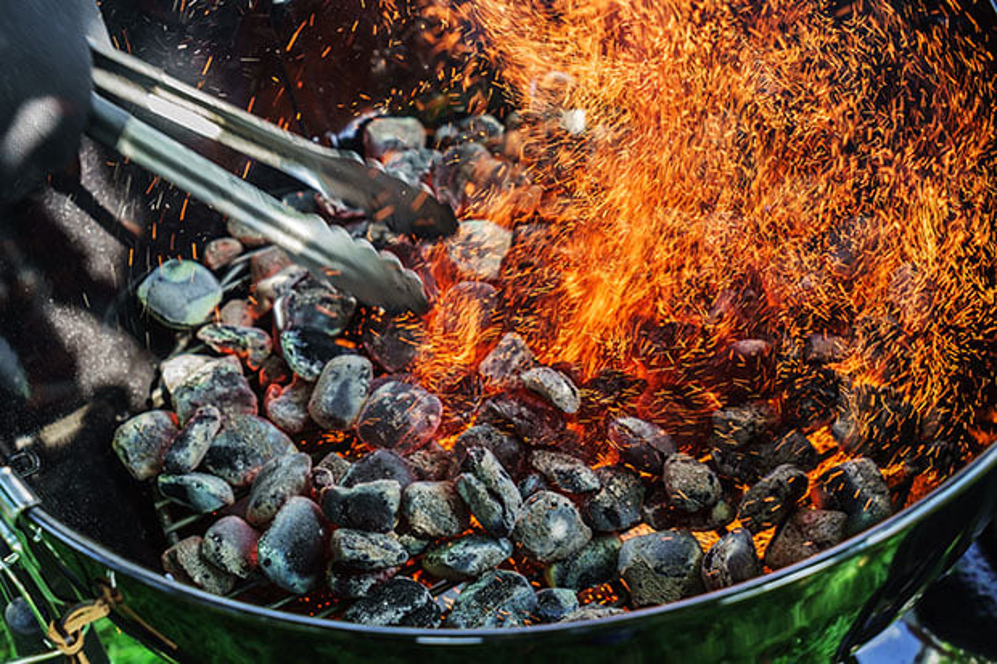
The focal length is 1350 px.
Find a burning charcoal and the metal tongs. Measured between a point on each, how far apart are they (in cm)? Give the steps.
Burning charcoal: pixel (396, 605), depth ≈ 75.2 cm
Metal tongs: pixel (277, 155), depth ≈ 94.5 cm
Offset across the image ≈ 29.2 cm
Depth offset = 94.5 - 75.2 = 19.3 cm
Straight-line distance = √(offset across the image² + depth offset²) = √(29.2² + 19.3²) = 35.0 cm
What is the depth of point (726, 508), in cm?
81.8
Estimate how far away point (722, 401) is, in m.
0.877
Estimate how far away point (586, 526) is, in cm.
80.2
